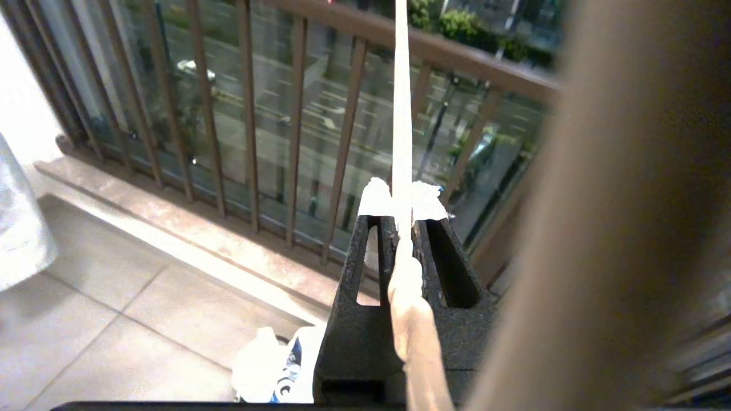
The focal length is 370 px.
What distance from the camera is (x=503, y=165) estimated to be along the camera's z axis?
704mm

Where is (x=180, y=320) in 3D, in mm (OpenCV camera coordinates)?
(-637, 382, 1257)

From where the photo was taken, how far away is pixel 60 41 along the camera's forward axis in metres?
1.004

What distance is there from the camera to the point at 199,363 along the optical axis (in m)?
1.183

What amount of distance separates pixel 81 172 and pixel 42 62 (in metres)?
0.376

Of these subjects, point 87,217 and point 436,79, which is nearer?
point 436,79

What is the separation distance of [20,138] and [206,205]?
64.3 centimetres

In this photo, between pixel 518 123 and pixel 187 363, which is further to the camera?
pixel 187 363

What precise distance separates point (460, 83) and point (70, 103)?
1255 mm

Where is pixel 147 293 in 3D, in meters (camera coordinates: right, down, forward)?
(-0.777, 0.299, 1.300)

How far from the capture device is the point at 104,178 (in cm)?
128.5

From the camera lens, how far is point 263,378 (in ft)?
2.723

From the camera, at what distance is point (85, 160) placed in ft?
4.291

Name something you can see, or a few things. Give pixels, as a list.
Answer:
- wire [401,114]

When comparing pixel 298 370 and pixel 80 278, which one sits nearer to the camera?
pixel 298 370

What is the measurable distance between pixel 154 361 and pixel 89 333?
24.5 cm

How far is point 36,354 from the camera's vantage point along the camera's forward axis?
3.773ft

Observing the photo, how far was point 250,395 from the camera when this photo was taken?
829 mm
